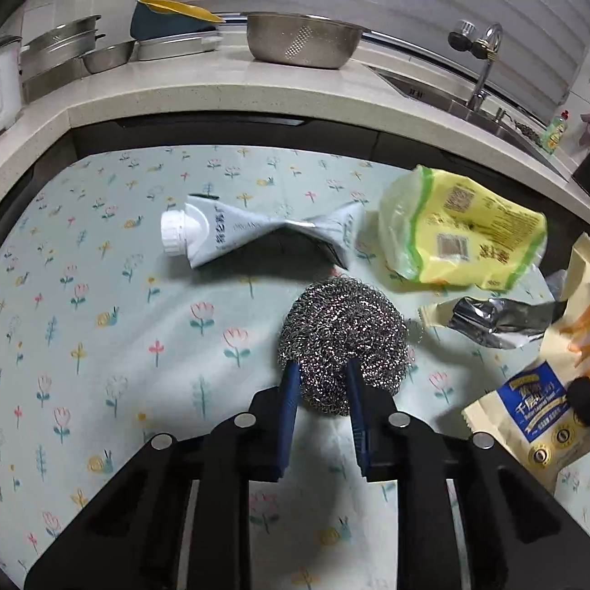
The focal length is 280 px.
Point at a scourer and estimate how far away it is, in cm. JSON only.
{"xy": [345, 338], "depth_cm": 14.0}
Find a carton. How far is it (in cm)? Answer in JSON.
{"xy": [248, 232], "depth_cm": 14.6}
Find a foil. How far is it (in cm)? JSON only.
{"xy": [497, 318], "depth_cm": 12.9}
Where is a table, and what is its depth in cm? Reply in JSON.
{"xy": [93, 318], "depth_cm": 14.8}
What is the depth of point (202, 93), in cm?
27.3
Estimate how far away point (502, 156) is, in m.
0.37
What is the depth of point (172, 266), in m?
0.18
